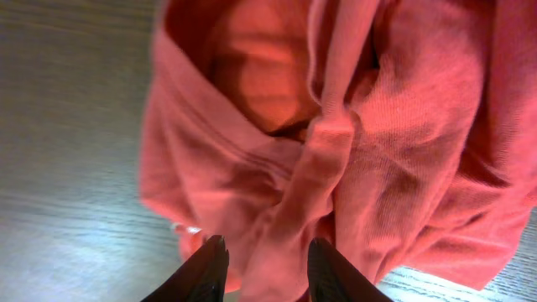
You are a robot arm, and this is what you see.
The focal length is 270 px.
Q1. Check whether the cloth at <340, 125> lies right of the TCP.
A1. yes

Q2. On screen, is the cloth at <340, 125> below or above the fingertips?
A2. above

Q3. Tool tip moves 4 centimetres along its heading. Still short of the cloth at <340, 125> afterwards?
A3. no

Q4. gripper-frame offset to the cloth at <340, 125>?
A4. 2.7 centimetres right; 3.8 centimetres up; 2.2 centimetres forward

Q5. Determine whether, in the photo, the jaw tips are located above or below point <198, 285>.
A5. above

